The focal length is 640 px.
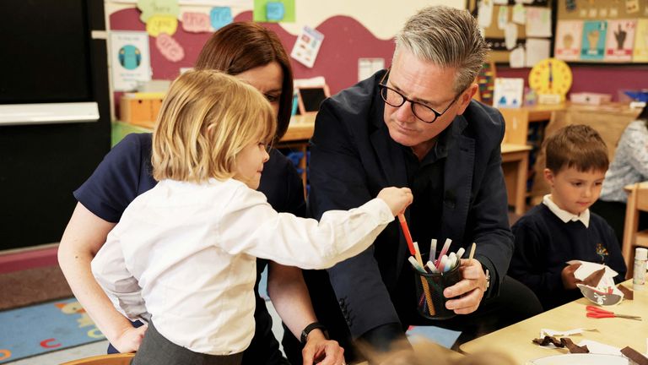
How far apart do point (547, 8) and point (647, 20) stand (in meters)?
0.89

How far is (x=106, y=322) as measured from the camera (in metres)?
1.32

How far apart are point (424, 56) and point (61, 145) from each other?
251 cm

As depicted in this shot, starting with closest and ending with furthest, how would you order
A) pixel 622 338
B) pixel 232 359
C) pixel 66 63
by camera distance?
1. pixel 232 359
2. pixel 622 338
3. pixel 66 63

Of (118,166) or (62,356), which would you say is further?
(62,356)

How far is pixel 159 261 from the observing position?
114 cm

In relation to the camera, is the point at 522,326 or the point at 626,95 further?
the point at 626,95

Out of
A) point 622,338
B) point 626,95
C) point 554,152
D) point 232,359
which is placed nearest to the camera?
point 232,359

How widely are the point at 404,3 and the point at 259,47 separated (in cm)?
351

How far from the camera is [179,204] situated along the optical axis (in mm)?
1115

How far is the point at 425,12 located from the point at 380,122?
312 mm

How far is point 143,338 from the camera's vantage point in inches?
49.8

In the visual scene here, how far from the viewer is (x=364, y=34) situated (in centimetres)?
464

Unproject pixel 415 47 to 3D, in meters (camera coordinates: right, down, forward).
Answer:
(0.21, -0.31, 1.48)

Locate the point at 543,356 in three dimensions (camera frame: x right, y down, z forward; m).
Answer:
(0.44, 0.35, 1.27)

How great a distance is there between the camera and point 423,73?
4.84 feet

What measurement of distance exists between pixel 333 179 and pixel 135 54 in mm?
2414

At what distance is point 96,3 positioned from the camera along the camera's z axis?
3.29m

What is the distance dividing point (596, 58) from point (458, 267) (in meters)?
5.06

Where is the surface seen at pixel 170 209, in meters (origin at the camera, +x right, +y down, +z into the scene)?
(-0.27, 0.05, 1.12)

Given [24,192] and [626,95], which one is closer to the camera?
[24,192]

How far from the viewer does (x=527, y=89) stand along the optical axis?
19.1 feet

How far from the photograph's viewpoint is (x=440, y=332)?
9.72ft
